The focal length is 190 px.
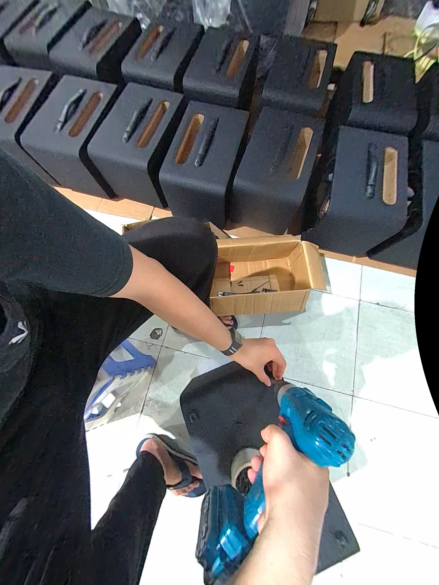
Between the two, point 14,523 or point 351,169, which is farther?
point 351,169

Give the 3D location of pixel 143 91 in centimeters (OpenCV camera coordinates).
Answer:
(-34.4, -91.2, 83.9)

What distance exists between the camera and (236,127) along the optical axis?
790 millimetres

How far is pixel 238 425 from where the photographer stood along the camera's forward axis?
426 mm

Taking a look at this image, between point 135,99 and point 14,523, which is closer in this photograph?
point 14,523

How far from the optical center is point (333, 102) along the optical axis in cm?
102.3

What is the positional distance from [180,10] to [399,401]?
2.139m

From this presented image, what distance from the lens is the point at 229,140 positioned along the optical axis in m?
0.823

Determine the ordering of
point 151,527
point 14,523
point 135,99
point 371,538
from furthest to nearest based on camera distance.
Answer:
1. point 135,99
2. point 371,538
3. point 151,527
4. point 14,523

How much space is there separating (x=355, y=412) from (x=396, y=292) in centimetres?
54.2

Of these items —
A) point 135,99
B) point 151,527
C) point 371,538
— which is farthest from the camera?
point 135,99

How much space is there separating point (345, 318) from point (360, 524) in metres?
0.702

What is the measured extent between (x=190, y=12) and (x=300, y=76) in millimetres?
670

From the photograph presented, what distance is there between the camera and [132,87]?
82.7cm

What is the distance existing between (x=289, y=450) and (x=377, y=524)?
0.875m

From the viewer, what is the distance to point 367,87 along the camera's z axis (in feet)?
2.861

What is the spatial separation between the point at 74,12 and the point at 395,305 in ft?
7.110

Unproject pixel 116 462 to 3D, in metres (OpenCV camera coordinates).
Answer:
(-0.396, 0.657, 0.714)

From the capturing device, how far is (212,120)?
785mm

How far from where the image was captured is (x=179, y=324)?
0.334 m

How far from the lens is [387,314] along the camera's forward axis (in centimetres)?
80.2

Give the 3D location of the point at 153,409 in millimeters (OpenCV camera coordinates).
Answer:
(-264, 466, 736)

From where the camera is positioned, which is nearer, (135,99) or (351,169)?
(351,169)
